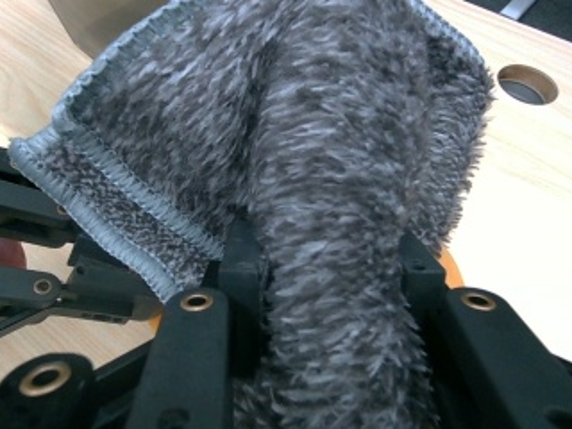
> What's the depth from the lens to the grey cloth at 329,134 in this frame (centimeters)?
8.0cm
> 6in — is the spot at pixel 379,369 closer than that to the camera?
Yep
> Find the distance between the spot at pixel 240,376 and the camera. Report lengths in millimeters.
74mm
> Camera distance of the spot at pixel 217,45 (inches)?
3.5in
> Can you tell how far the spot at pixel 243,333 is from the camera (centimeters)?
7.4cm
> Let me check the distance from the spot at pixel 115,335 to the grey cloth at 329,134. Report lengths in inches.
7.2in
